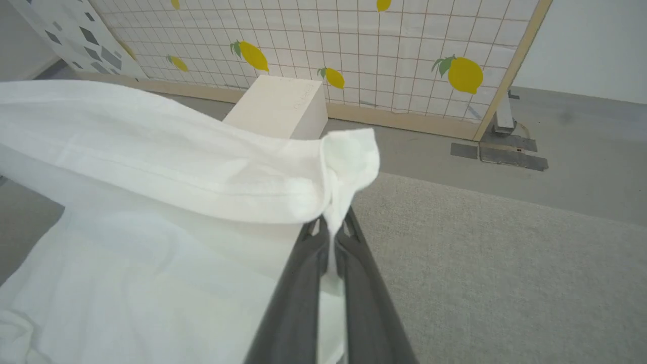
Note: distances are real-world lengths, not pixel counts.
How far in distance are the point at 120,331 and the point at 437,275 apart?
251 millimetres

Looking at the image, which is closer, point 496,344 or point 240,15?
point 496,344

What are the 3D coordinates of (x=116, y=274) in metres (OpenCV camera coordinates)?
(-0.184, 0.083, 0.213)

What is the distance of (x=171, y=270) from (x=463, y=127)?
2.467 feet

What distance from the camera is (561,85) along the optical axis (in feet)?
2.26

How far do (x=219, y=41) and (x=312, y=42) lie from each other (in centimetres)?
31.6

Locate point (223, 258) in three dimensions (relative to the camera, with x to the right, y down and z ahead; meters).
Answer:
(-0.086, 0.067, 0.213)

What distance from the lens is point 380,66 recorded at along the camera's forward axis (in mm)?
645

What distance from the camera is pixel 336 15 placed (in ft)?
1.91

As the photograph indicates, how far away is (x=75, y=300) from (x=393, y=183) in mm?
307

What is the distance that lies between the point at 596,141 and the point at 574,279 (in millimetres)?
771

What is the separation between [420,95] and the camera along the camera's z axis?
0.67 metres

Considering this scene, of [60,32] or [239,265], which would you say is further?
[60,32]

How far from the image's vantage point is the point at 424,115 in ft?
2.34

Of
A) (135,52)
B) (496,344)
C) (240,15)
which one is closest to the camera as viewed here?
(496,344)

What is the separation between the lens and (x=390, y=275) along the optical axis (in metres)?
0.20

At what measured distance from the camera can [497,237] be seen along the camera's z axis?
0.690 ft

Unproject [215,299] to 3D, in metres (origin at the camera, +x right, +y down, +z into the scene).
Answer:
(-0.086, 0.095, 0.195)

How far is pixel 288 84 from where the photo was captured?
2.498 feet

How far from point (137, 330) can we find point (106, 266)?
75 millimetres

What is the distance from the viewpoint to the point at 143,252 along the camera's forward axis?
0.731 feet

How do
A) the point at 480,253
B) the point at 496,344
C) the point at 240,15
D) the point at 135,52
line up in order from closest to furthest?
the point at 496,344
the point at 480,253
the point at 240,15
the point at 135,52

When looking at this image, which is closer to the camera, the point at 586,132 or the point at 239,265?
the point at 239,265
